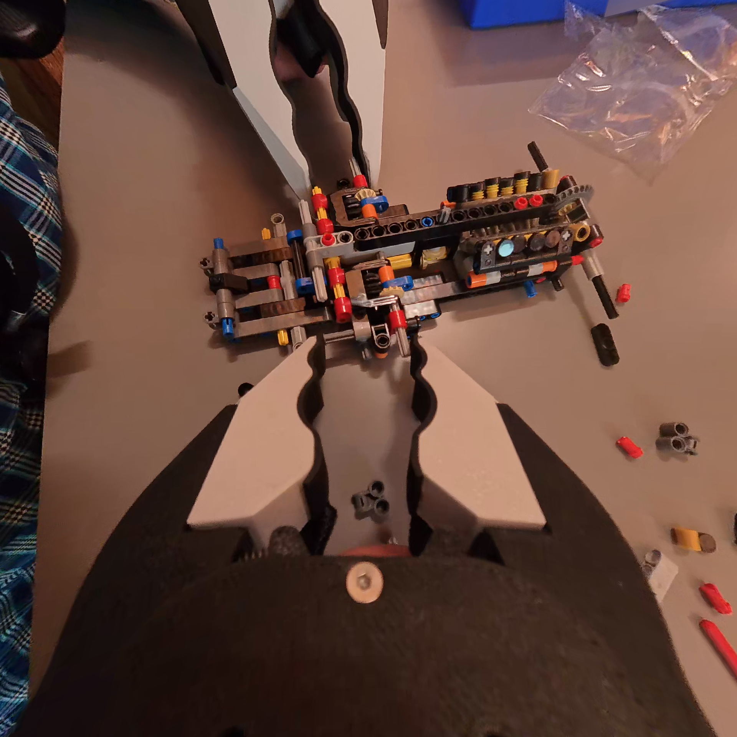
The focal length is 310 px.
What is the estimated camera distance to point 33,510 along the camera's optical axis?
155 millimetres

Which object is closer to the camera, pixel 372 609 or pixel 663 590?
pixel 372 609

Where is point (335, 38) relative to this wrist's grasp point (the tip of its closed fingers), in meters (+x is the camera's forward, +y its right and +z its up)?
(-0.008, -0.016, 0.139)

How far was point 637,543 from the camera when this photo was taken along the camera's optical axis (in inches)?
5.57

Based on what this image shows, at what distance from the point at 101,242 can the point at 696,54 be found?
1.398ft

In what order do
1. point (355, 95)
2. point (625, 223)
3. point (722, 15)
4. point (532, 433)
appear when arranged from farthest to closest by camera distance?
1. point (722, 15)
2. point (625, 223)
3. point (355, 95)
4. point (532, 433)

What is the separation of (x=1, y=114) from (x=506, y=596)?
0.26 m

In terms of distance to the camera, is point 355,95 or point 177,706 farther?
point 355,95

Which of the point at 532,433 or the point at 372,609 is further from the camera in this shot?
the point at 532,433

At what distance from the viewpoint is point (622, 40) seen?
23.3 centimetres

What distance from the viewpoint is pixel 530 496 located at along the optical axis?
0.07 metres

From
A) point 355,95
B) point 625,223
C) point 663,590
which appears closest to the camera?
point 663,590

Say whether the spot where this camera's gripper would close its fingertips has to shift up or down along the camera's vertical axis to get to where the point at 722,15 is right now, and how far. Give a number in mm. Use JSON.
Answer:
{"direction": "up", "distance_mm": 271}

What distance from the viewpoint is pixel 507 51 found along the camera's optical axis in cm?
23.4

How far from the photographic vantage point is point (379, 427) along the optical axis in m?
0.15

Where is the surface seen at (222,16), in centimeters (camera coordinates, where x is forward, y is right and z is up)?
(13.2, -6.2, 15.0)

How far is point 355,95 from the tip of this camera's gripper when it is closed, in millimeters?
121

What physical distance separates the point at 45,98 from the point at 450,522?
0.65 m

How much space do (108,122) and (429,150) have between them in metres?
0.21

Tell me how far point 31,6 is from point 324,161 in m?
0.25

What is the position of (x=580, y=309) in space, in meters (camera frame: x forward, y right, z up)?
(0.175, 0.120, 0.033)

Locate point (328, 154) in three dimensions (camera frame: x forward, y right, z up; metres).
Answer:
(0.203, -0.027, 0.140)

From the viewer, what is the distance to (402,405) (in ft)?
0.52

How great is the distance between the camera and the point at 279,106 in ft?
0.49

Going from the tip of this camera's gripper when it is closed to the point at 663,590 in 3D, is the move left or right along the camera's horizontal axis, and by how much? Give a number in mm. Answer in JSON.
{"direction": "right", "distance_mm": 123}

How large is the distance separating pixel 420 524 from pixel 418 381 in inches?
3.03

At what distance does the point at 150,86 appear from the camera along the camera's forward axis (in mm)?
216
